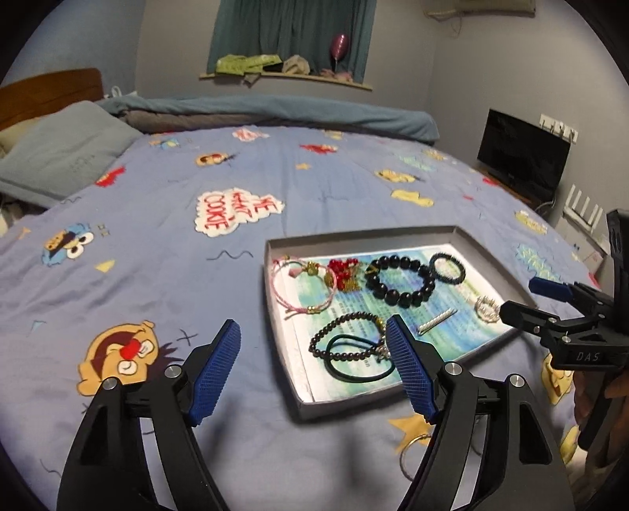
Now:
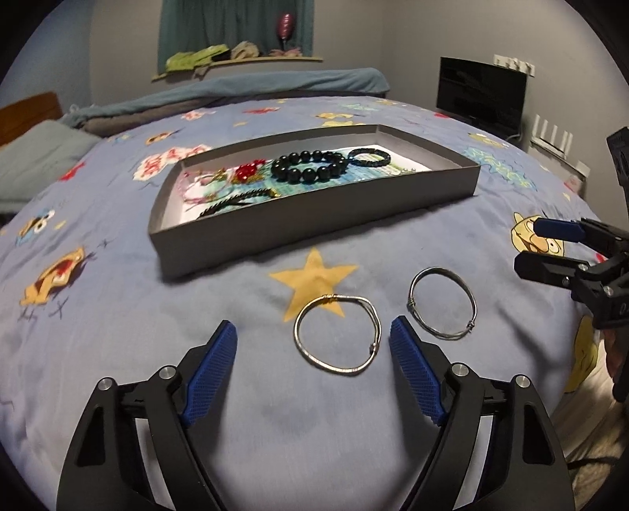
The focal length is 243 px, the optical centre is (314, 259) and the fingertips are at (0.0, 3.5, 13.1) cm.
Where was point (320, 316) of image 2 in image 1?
[418, 449]
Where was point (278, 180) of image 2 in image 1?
[375, 295]
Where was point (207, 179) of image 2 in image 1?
[296, 268]
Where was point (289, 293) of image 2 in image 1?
[402, 436]
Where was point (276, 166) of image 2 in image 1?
[369, 272]
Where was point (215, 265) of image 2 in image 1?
[345, 412]
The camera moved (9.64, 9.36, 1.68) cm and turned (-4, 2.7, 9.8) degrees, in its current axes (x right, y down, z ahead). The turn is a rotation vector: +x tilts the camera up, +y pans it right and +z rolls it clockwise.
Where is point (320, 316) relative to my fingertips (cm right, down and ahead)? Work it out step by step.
Same point in image 1: (418, 449)
Lens distortion: too large to triangulate
Depth ≈ 12.9 cm
Right of the camera = (x − centre x) × depth ÷ focal length = (320 − 314) × 12.9 ÷ 243 = 0.3 cm
Down from the camera = (y − centre y) × depth ÷ focal length = (316 − 259) × 12.9 ÷ 243 = 3.0 cm
From the fingertips = (right, down, depth) − fingertips = (0.3, 3.0, 12.9) − (0.0, 3.5, 13.1) = (0.3, -0.5, -0.2) cm
Between the fingers? yes
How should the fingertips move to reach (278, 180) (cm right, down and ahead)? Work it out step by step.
Same point in image 1: (375, 295)
Lens distortion: small
With the camera's turn undone = (375, 295) rotated by (4, -2.7, -9.8) degrees = (366, 268)
Shift in x = 366 − 278 = 88 px
Pixels from centre = 366 − 314 = 52 px
Depth = (focal length × move right − pixels from centre × move ahead) ÷ shift = (243 × 9.64 − 52 × 1.68) ÷ 88 = (2342.52 − 87.36) ÷ 88 = 2255.16 ÷ 88 = 25.6 cm
Right of the camera ≈ -4.0 cm
Down from the camera ≈ -8.8 cm
From the fingertips = (right, down, depth) − fingertips = (-4.0, -8.8, 25.6) − (0.0, 3.5, 13.1) = (-4.0, -12.3, 12.5) cm
Between the fingers? no
